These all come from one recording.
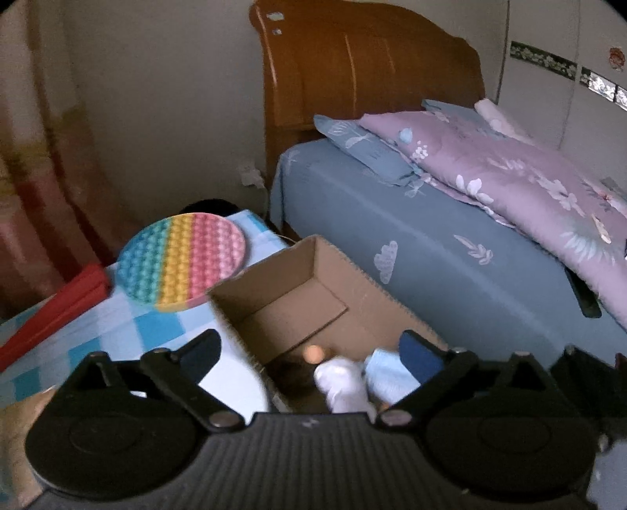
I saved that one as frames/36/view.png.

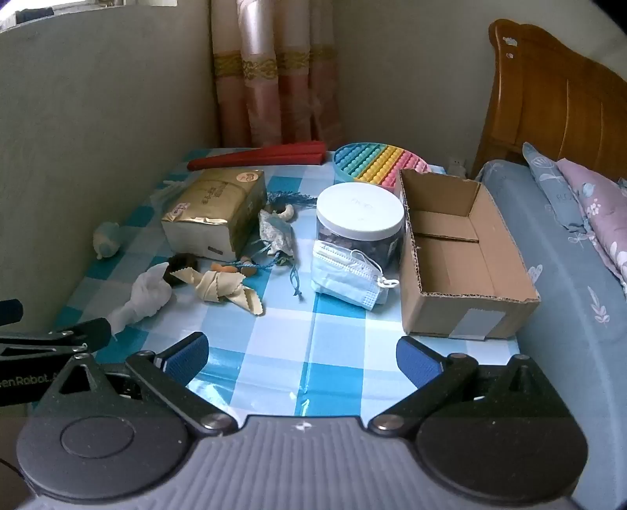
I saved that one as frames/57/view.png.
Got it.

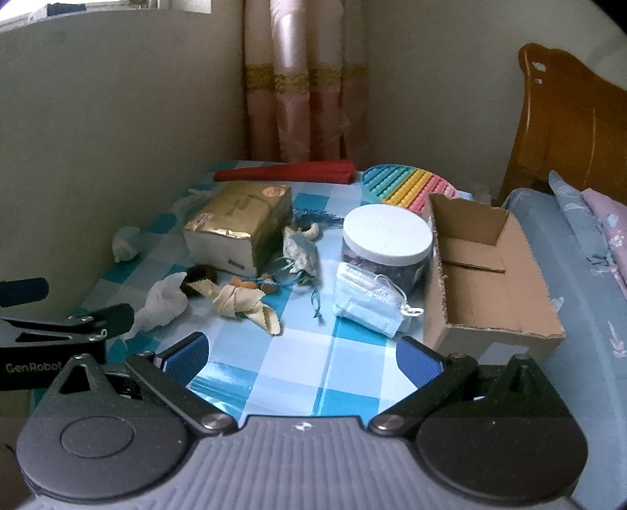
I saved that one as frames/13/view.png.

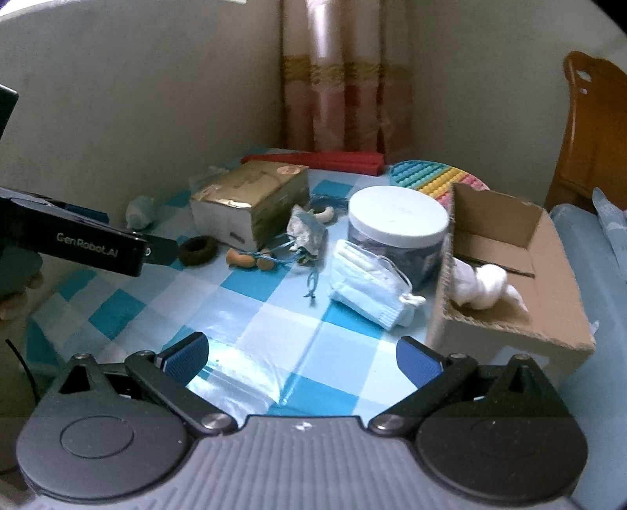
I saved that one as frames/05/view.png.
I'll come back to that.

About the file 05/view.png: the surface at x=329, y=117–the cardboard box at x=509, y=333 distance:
572 mm
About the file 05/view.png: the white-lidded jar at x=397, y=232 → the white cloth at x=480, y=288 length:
85 mm
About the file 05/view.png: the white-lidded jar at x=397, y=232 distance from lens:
231 mm
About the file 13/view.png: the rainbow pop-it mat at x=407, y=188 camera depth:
498 mm
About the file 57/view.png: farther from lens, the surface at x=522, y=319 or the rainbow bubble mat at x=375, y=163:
The rainbow bubble mat at x=375, y=163
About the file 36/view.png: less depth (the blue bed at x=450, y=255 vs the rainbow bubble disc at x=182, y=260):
The rainbow bubble disc
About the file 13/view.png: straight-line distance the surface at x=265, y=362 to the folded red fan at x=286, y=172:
382 mm
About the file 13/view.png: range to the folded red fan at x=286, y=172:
530 mm
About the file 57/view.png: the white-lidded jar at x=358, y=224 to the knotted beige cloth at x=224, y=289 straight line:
152 mm
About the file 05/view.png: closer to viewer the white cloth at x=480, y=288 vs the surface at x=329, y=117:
The white cloth at x=480, y=288
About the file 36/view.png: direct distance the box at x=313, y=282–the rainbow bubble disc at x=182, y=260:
181 mm
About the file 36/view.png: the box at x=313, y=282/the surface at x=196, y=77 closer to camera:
The box at x=313, y=282
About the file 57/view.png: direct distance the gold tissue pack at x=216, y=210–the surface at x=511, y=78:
1131 mm
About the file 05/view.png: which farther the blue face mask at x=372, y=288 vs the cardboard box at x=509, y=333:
The blue face mask
